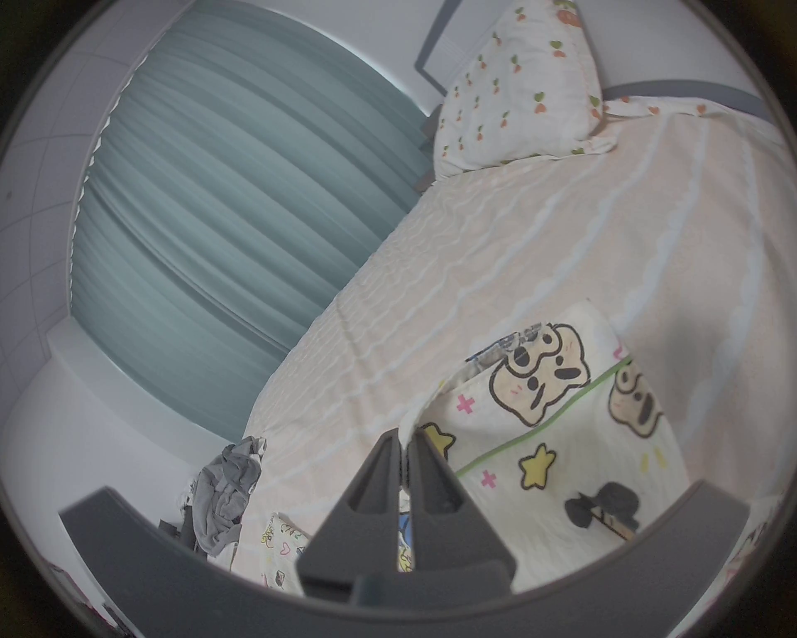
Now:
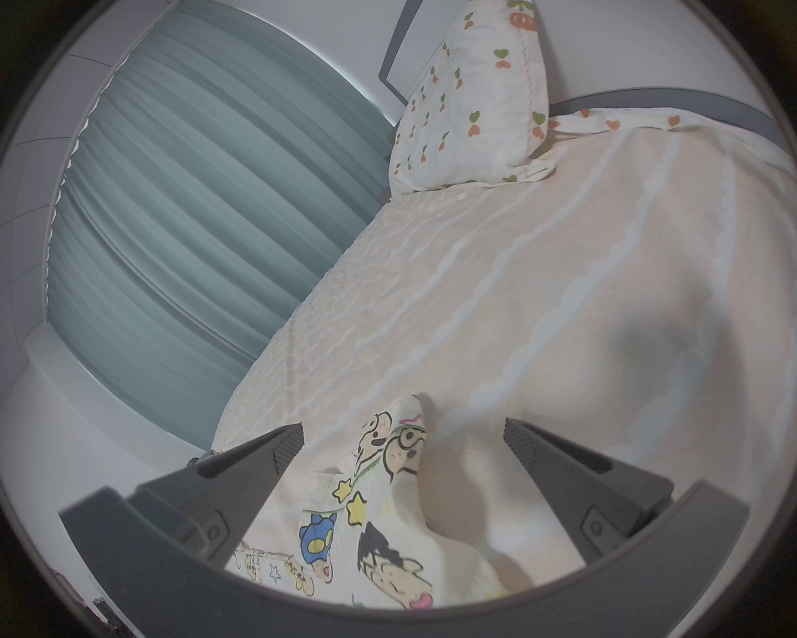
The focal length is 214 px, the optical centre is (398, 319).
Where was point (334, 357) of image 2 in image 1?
[423, 315]
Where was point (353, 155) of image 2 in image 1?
[388, 144]
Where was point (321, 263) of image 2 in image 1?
[358, 251]
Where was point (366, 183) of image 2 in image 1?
[401, 171]
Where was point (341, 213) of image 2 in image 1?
[378, 200]
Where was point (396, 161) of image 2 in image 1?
[443, 144]
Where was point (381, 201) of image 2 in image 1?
[419, 188]
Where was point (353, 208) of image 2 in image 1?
[390, 195]
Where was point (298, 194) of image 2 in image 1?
[335, 182]
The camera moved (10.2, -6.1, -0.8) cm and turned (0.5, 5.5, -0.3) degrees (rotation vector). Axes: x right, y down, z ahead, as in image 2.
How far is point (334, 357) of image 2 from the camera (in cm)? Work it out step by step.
In image 1: (423, 315)
Lens distortion: small
With the camera's turn undone = (423, 315) rotated by (-0.5, -5.5, 0.3) degrees = (402, 317)
Shift in x = 402 - 334 = 68 px
Pixels from centre = 402 - 398 = 4 px
Depth = (focal length * move right - pixels from centre * move ahead) / shift = (214 * 10.2 - 4 * (-0.8)) / 68 = (2182.8 - (-3.2)) / 68 = 2186 / 68 = 32.1 cm
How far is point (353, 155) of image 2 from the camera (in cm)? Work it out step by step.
In image 1: (388, 144)
Lens distortion: too large to triangulate
Depth by eye: about 102.1 cm
